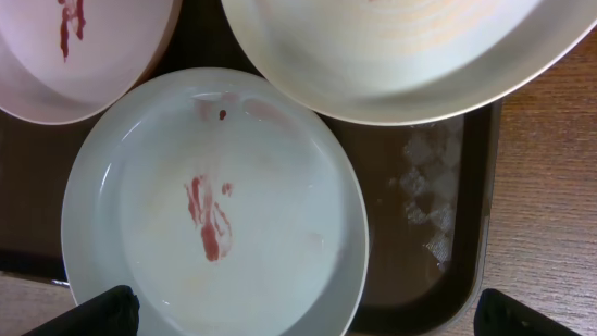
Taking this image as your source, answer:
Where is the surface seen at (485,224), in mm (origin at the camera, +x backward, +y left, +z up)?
(-177, -96, -29)

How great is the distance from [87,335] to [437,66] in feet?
0.556

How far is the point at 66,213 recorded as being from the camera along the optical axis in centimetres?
22.1

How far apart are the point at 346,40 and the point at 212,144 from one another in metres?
0.095

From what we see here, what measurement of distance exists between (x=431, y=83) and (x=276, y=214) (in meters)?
0.107

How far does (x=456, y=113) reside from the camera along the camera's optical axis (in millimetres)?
152

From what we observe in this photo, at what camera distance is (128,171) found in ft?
0.742

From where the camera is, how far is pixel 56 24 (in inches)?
9.53

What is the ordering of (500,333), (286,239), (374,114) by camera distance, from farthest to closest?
1. (286,239)
2. (374,114)
3. (500,333)

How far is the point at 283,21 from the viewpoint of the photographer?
19.3 centimetres

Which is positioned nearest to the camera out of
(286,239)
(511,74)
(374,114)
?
(511,74)

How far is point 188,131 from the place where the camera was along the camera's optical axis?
0.702 ft

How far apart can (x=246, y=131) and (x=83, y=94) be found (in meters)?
0.127

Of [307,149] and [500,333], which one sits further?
[307,149]

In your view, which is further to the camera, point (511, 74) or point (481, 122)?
point (481, 122)

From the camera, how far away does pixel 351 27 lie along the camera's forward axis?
0.182m

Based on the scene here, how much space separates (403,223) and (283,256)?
0.070 meters

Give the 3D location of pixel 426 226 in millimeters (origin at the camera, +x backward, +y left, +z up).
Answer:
(-190, -70, -32)

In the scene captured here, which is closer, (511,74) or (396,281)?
(511,74)

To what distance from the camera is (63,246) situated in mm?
220

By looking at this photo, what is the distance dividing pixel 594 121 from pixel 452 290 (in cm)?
10.9

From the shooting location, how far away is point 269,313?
20.5cm

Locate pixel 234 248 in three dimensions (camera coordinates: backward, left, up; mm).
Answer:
(-209, 38, -48)
